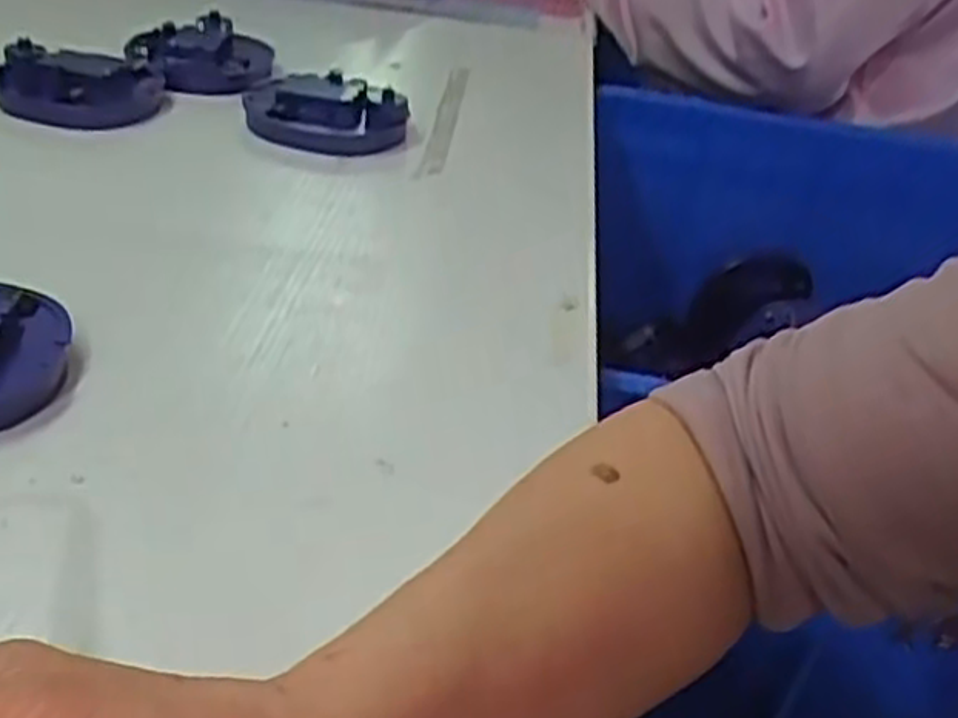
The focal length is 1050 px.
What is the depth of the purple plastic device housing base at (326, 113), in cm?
75.5
